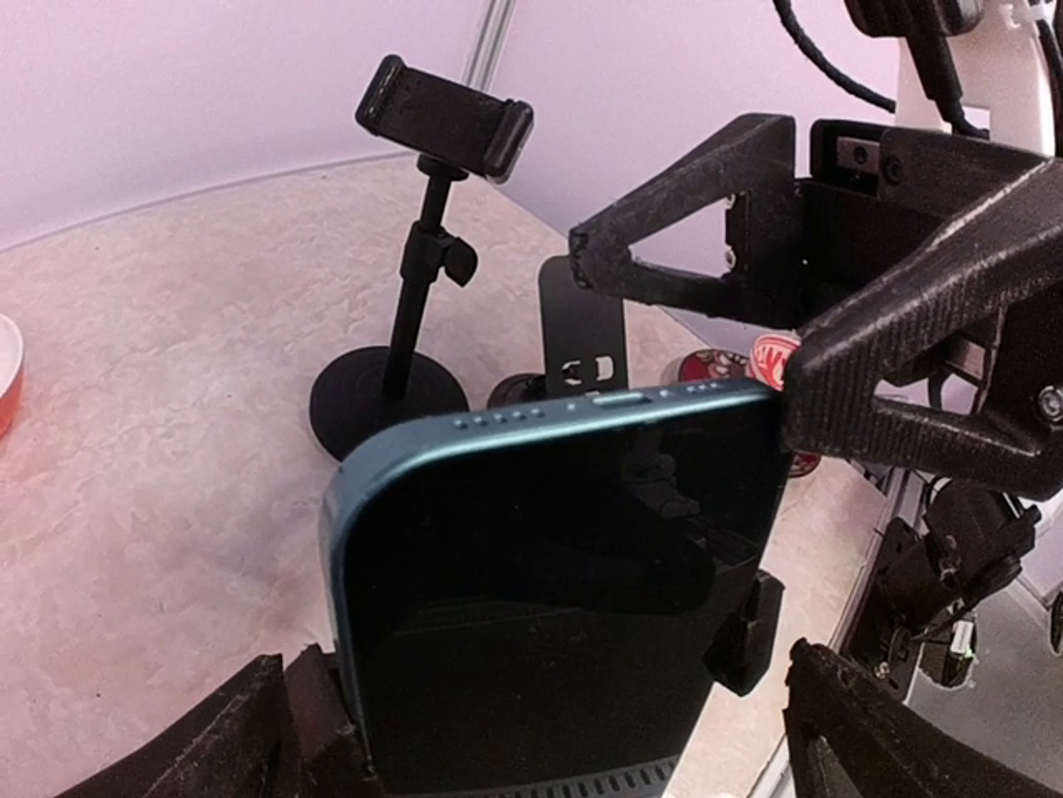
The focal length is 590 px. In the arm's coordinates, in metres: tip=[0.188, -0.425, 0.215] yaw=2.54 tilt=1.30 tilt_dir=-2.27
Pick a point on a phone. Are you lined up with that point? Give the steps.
Phone: at (540, 564)
Spot straight below the gripper: (540, 690)
Gap right in the image ≈ -0.011 m
Gap up in the image ≈ 0.004 m
Image right, in the arm's axes = (cos(yaw), sin(yaw)) = (cos(2.54), sin(2.54)) = (-0.824, 0.566)
Image up, in the arm's axes = (-sin(yaw), cos(yaw)) = (-0.566, -0.824)
Move = gap right · image right + gap up · image up = -0.011 · (-0.824, 0.566) + 0.004 · (-0.566, -0.824) = (0.007, -0.010) m
New position = tip + move = (0.188, -0.425) + (0.007, -0.010) = (0.195, -0.435) m
Length of the move = √(0.007² + (-0.010)²) = 0.012 m
Lined up (within 0.02 m)? 0.012 < 0.02, so yes
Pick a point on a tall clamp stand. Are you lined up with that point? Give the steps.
Tall clamp stand: at (462, 132)
Spot straight below the gripper: (540, 690)
Gap right in the image ≈ -0.036 m
Gap up in the image ≈ 0.222 m
Image right, in the arm's axes = (cos(yaw), sin(yaw)) = (cos(2.54), sin(2.54)) = (-0.824, 0.566)
Image up, in the arm's axes = (-sin(yaw), cos(yaw)) = (-0.566, -0.824)
Move = gap right · image right + gap up · image up = -0.036 · (-0.824, 0.566) + 0.222 · (-0.566, -0.824) = (-0.096, -0.203) m
New position = tip + move = (0.188, -0.425) + (-0.096, -0.203) = (0.092, -0.628) m
Length of the move = √((-0.096)² + (-0.203)²) = 0.225 m
Lined up (within 0.02 m)? 0.225 ≥ 0.02, so no
